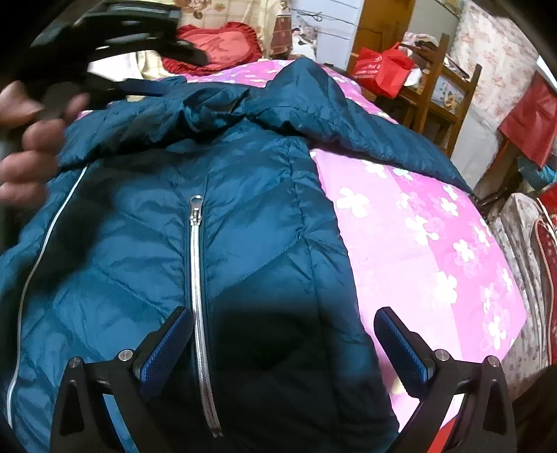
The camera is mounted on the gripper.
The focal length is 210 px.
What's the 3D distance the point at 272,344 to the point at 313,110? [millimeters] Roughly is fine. 250
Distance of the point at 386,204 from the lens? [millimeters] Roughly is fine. 224
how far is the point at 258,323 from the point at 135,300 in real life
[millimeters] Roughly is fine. 80
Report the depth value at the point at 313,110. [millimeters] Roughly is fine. 221
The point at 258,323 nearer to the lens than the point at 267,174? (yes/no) yes
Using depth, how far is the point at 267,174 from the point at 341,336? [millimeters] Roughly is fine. 139
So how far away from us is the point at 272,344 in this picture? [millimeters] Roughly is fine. 108
